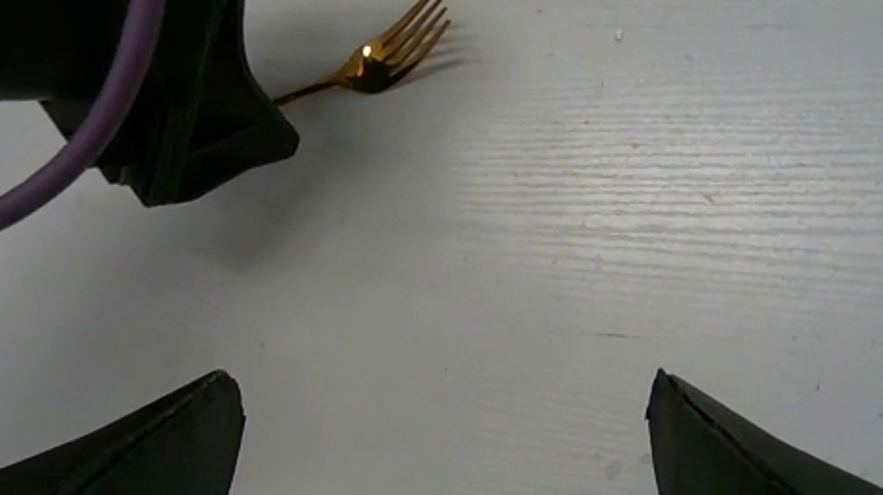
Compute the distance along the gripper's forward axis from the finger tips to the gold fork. about 236 mm
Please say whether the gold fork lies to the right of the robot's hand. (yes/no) no
